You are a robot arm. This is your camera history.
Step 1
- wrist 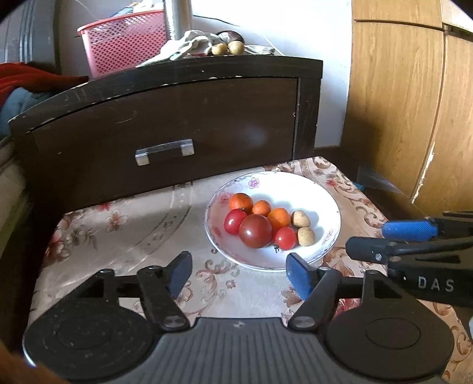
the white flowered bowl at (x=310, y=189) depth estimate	32.7 cm.
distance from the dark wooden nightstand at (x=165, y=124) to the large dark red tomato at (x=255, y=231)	20.5 cm.
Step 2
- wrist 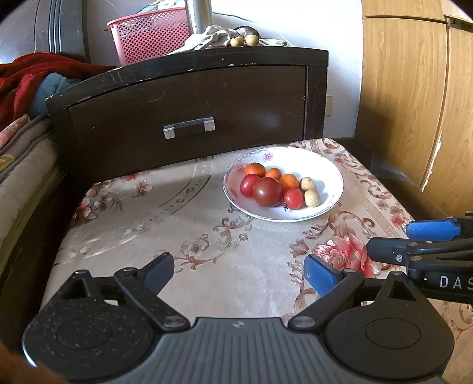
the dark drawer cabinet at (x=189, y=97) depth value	34.3 cm.
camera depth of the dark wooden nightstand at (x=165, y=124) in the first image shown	30.4 cm.
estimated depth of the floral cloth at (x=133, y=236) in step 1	30.7 cm.
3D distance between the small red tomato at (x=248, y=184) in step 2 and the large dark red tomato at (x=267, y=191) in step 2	3.8 cm.
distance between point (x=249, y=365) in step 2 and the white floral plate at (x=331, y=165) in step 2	34.3 cm.
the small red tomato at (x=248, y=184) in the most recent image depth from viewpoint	32.0 cm.
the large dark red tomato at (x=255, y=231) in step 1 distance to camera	25.6 cm.
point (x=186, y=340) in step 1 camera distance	5.1 cm.
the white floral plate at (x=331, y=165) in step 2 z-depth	33.3 cm.
